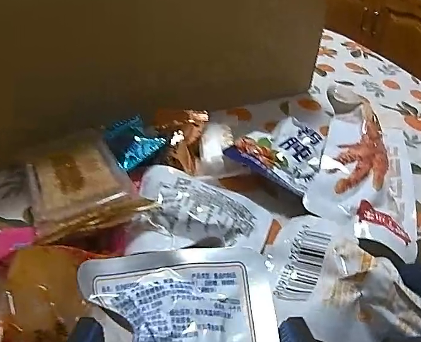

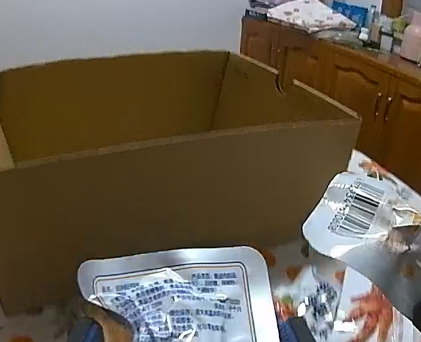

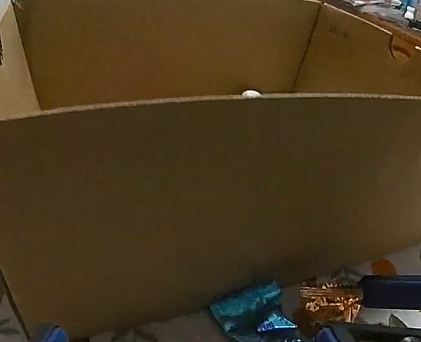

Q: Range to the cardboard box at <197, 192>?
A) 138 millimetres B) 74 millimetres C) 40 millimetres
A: A
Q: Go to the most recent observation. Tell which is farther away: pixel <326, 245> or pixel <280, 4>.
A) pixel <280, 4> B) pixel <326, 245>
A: A
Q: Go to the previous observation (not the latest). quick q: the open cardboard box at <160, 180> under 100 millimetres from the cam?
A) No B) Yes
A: A
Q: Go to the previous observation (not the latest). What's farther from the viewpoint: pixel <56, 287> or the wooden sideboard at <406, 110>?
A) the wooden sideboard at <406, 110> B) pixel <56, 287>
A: A
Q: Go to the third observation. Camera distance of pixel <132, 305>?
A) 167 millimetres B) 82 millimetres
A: A
